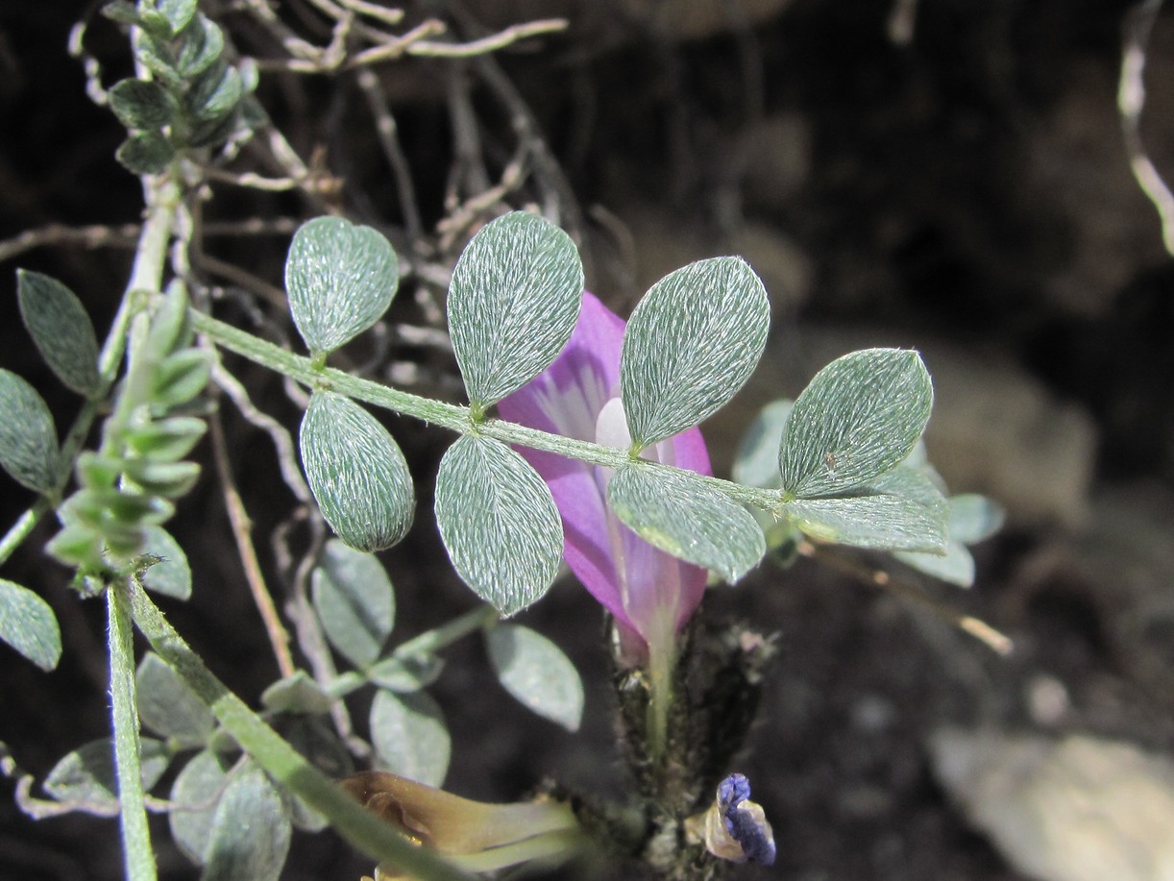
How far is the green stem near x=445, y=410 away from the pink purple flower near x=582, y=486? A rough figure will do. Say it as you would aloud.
Eleven millimetres
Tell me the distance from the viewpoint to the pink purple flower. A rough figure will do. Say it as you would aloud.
One hundred seven millimetres
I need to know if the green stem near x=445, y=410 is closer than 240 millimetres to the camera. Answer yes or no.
Yes
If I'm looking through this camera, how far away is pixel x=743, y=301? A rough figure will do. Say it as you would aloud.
Ninety-eight millimetres
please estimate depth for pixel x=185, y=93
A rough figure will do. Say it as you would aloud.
One hundred fourteen millimetres
